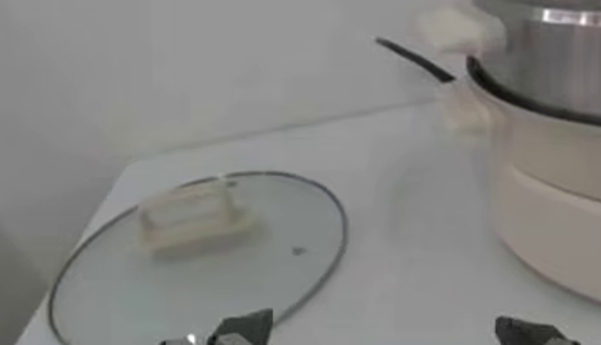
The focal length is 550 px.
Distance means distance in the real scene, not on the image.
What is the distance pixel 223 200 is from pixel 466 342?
0.852 ft

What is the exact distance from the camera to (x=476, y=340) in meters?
0.366

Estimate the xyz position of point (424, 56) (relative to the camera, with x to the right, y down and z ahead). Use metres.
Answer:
(0.157, -0.146, 0.688)

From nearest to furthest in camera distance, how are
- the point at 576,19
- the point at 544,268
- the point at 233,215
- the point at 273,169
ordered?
the point at 576,19, the point at 544,268, the point at 233,215, the point at 273,169

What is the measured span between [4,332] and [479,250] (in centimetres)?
79.7

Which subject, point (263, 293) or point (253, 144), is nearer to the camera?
point (263, 293)

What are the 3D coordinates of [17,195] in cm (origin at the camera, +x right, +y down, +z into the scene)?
(-38.3, 3.2, 78.9)

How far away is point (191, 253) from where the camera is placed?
525 mm

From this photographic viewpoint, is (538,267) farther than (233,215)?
No

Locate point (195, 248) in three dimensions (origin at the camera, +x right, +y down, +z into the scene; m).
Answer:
(-0.097, 0.072, 0.527)

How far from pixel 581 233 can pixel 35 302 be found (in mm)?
812

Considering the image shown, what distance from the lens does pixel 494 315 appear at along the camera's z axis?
381 mm

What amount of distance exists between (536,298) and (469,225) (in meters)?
0.106

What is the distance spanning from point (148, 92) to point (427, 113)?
0.353m

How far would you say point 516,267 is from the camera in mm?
419

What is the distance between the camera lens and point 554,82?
0.308 m

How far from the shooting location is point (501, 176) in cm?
39.7

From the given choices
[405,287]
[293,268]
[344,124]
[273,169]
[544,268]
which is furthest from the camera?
[344,124]

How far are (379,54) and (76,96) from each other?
1.256 feet

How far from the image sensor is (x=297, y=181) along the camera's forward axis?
1.974 ft

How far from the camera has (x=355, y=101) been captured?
0.719m

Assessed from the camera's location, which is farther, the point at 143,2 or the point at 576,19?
the point at 143,2

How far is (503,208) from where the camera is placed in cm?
40.7
